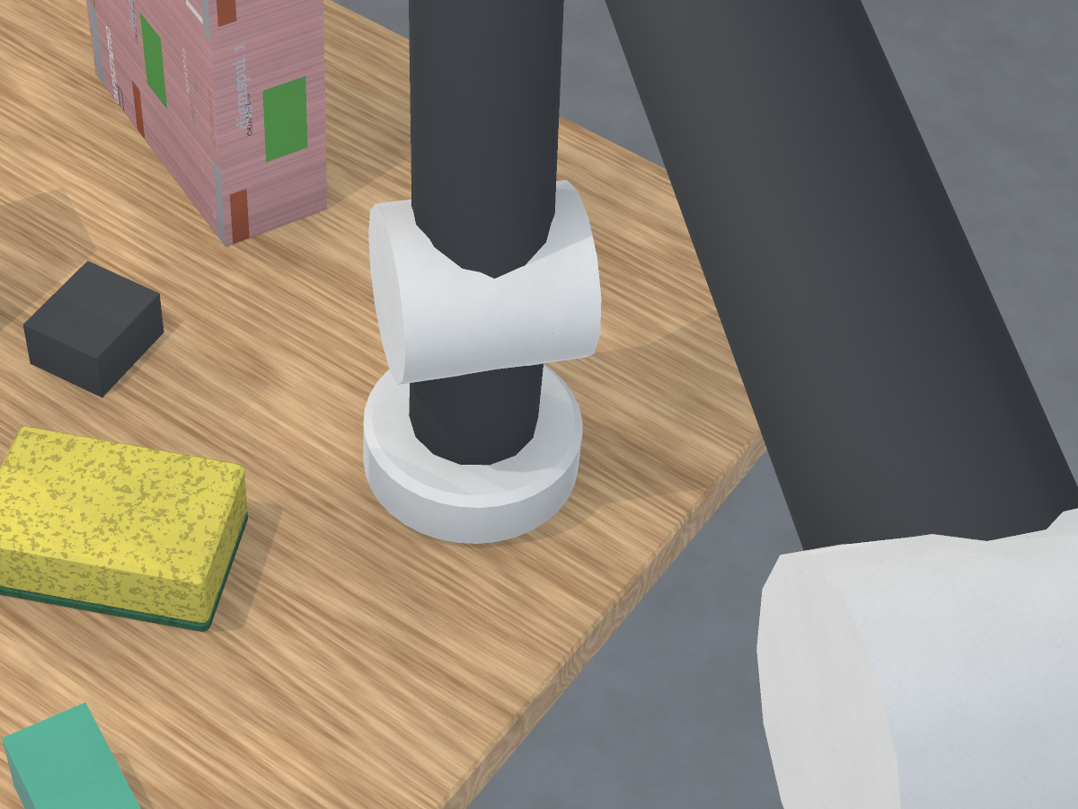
Query: Is the spot at <174, 537> more remote from the camera than the spot at <976, 52>? (yes/no)
Result: No.
Query: Can you tell me which is farther away, the spot at <720, 221> or the sponge seen at <119, 528>?
Result: The sponge seen at <119, 528>.
Query: Depth-wise, which is further back, the spot at <276, 226> or the spot at <171, 608>?
Result: The spot at <276, 226>.
Query: Along the viewing direction, how far away is the block seen at <93, 328>, in cm? Round it.
Result: 97 centimeters.
Query: At what distance from the camera does the spot at <663, 140> appear, in cm? Round it.
Result: 50 centimeters.
Query: Depth reading at the spot at <331, 57>, in cm? Round it.
Result: 116 centimeters.
